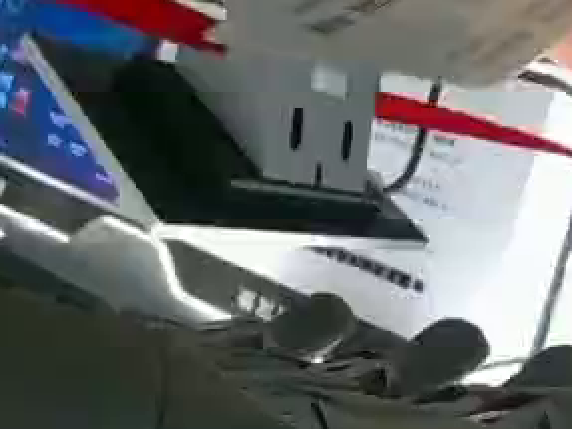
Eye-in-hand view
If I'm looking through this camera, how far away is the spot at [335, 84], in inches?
Close to 41.5 inches.
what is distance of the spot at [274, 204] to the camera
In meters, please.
It's roughly 0.982 meters from the lens.
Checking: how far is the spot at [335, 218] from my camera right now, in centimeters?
The spot at [335, 218] sits about 105.6 centimeters away.
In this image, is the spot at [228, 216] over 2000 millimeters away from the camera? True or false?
False.
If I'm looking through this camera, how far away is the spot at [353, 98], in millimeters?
Somewhere near 1084 millimeters.
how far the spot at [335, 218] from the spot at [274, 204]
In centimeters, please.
Roughly 10.5 centimeters.
